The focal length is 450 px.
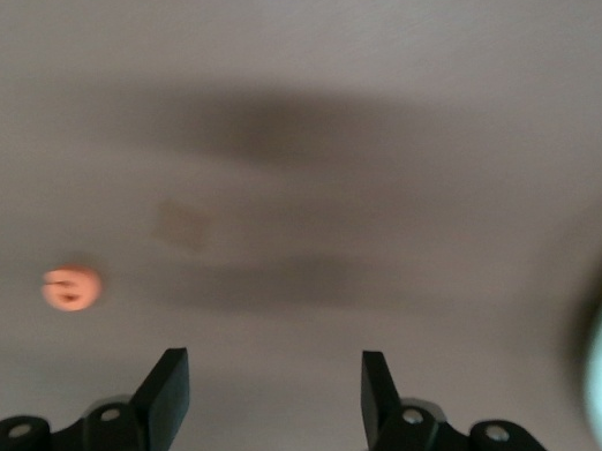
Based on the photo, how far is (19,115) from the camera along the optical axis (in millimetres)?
227

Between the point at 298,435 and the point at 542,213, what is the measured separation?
197 millimetres

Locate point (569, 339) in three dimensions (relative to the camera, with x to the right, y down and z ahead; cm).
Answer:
(15.1, 6.4, 25.0)

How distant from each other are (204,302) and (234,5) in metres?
0.16

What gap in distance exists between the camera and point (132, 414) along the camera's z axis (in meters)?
0.12

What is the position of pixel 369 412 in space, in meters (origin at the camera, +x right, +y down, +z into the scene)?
(0.021, 0.056, 0.136)

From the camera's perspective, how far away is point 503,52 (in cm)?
20.2

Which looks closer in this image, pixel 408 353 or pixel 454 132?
pixel 454 132

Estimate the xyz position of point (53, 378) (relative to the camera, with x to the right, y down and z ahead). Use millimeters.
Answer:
(-155, 96, 283)

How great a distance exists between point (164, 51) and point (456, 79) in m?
0.14

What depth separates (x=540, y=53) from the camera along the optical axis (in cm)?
20.1

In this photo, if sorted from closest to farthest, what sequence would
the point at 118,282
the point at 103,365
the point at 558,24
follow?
the point at 558,24, the point at 118,282, the point at 103,365

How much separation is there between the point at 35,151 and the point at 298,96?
141mm

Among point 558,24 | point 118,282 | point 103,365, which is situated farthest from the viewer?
point 103,365

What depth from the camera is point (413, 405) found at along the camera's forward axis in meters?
0.12

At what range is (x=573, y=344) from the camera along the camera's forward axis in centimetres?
25.1

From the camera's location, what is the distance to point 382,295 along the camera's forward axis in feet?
0.82

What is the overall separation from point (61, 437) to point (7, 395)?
22.3cm

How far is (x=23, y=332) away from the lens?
0.27 metres

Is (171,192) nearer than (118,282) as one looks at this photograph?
Yes

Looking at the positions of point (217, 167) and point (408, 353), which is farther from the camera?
point (408, 353)

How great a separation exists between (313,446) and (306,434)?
0.01 meters

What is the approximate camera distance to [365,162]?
0.22 metres
